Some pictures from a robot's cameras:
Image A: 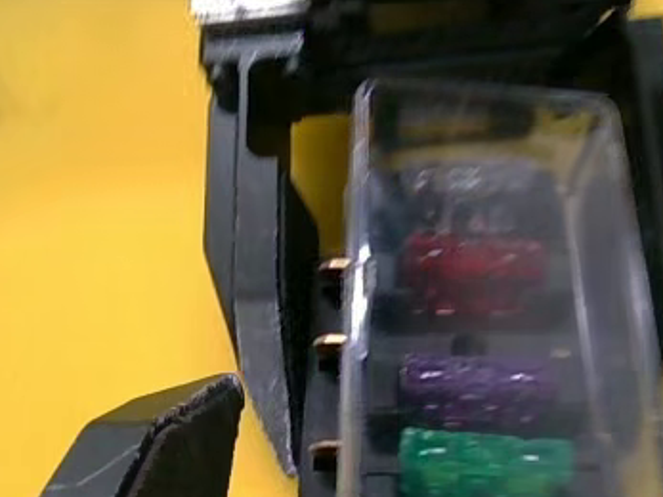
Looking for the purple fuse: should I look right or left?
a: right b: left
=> a
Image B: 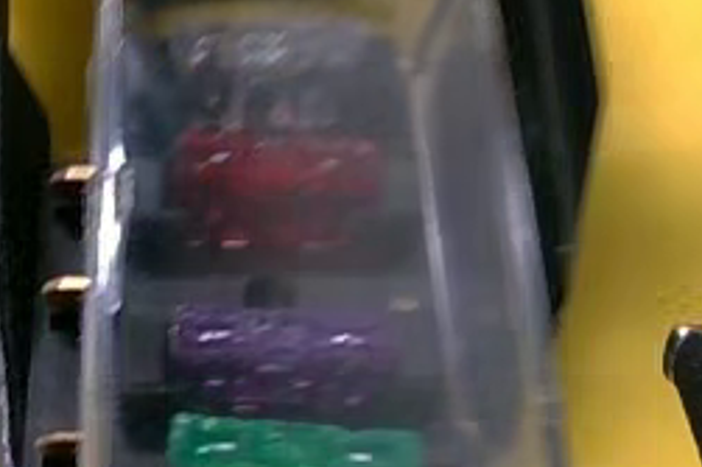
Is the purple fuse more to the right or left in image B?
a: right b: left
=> b
